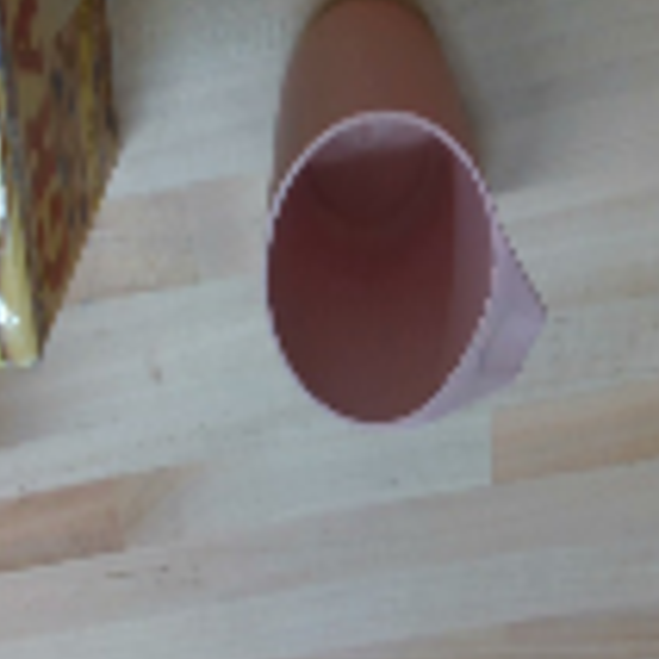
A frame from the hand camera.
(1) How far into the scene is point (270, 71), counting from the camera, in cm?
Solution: 34
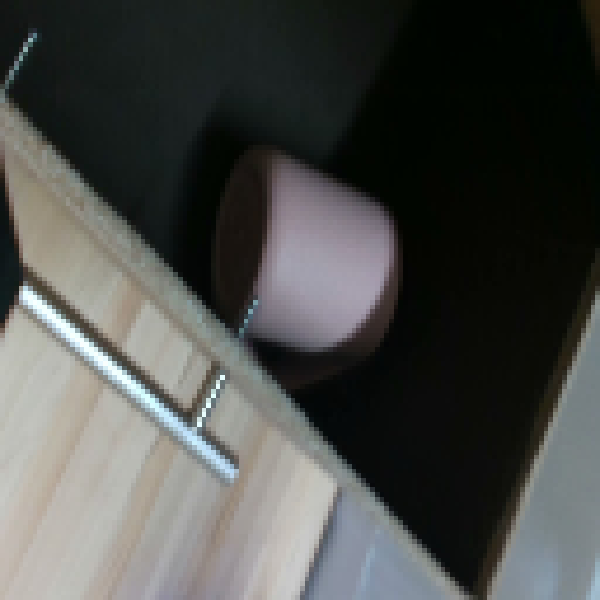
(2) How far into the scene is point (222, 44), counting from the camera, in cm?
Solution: 38
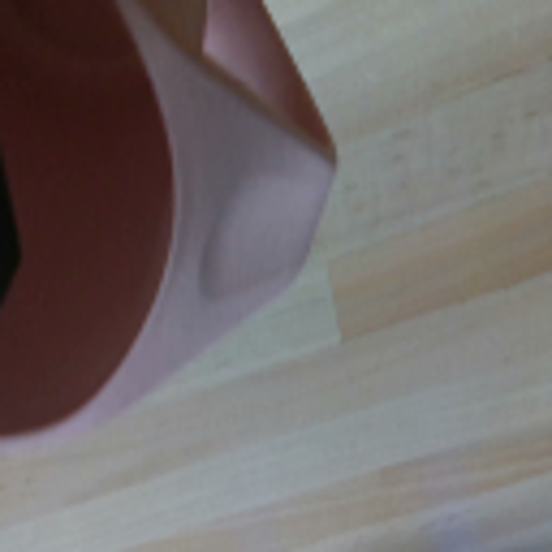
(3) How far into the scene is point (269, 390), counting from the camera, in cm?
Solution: 25
